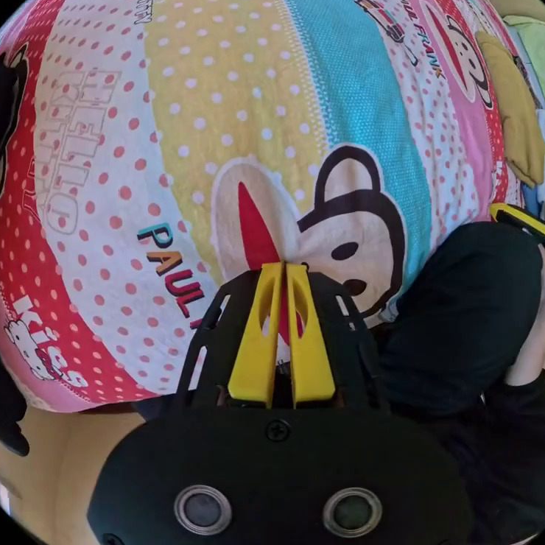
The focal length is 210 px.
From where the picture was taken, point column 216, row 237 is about 133 millimeters away.
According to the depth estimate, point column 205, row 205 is 125 millimeters from the camera.
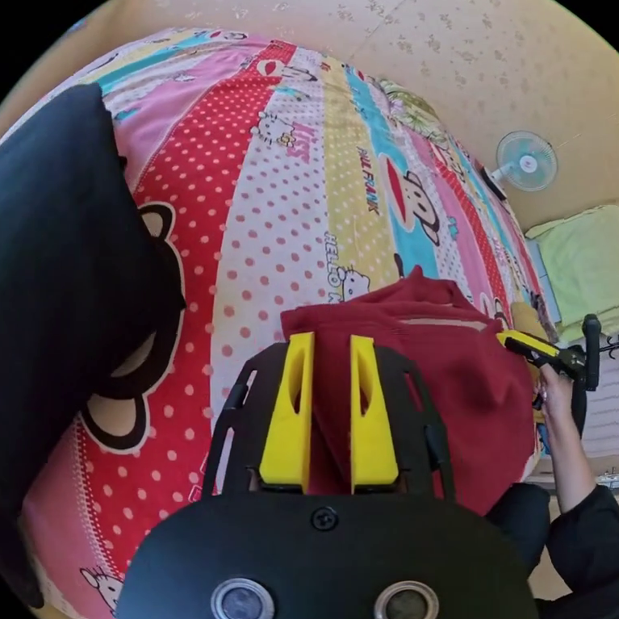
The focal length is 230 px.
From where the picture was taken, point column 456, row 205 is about 535 millimeters away.
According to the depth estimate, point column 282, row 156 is 279 millimeters from the camera.
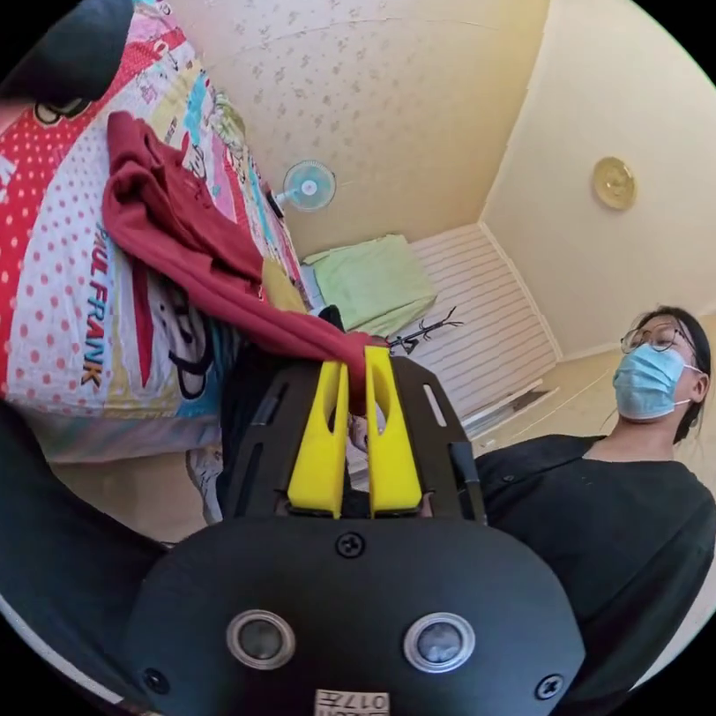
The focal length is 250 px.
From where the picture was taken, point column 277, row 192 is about 1656 millimeters away.
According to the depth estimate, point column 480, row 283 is 2972 millimeters from the camera.
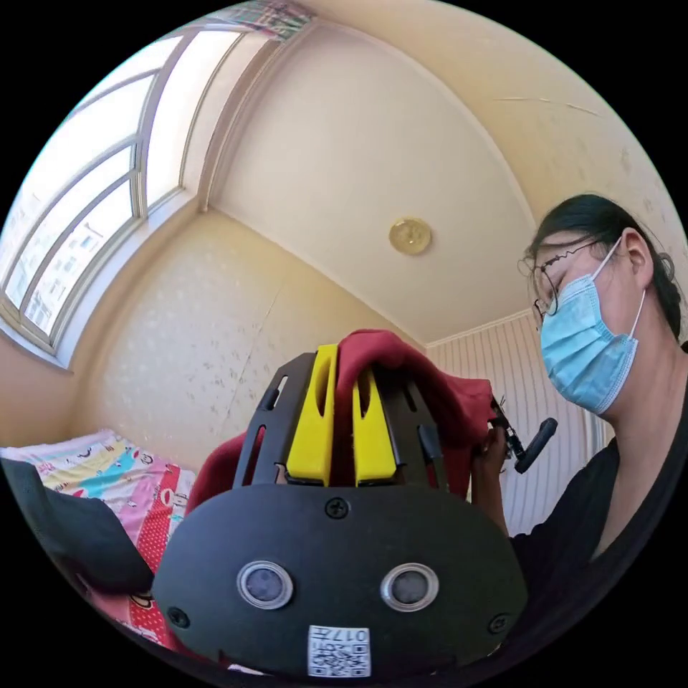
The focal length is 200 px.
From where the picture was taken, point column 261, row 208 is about 1869 millimeters away.
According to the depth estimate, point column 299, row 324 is 2163 millimeters from the camera.
